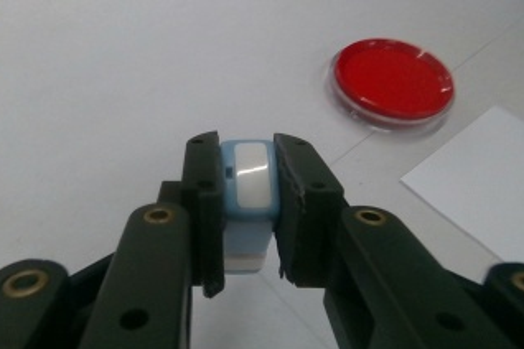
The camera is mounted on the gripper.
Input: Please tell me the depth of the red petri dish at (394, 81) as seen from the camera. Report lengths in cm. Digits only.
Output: 23.1
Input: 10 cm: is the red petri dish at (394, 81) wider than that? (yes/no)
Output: No.
